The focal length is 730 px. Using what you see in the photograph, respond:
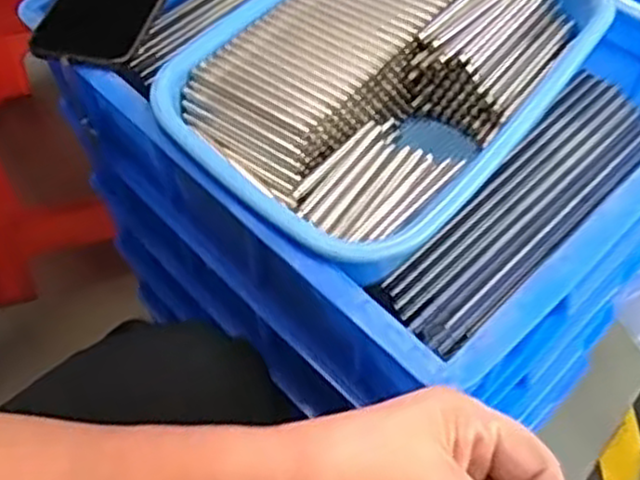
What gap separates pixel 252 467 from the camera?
303mm

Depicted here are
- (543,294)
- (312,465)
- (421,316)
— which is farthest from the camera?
(421,316)

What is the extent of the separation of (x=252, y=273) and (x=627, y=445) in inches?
22.11

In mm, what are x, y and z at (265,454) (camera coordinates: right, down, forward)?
(-23, 85, 308)

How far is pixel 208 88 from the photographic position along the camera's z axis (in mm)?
463

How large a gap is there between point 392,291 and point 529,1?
231mm

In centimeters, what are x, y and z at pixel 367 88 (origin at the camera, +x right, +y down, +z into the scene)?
(3.0, -9.9, 47.4)

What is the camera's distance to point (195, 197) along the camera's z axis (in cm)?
51.2

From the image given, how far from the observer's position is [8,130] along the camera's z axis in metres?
1.17

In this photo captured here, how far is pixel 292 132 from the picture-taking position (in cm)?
44.8

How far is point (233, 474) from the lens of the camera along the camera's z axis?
0.30 m

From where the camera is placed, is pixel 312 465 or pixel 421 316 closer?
pixel 312 465

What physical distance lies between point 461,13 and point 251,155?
184 millimetres

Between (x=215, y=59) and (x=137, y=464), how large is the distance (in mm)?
262

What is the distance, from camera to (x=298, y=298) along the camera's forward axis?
1.584 feet

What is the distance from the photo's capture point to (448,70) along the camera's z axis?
0.49 m

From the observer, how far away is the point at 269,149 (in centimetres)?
45.1

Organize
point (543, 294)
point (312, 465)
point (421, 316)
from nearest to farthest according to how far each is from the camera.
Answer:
point (312, 465) < point (543, 294) < point (421, 316)

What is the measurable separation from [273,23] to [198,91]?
7.7cm

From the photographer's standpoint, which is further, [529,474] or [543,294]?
[543,294]

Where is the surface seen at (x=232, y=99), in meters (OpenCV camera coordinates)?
(-0.057, -0.091, 0.462)

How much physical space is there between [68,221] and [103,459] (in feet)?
1.93
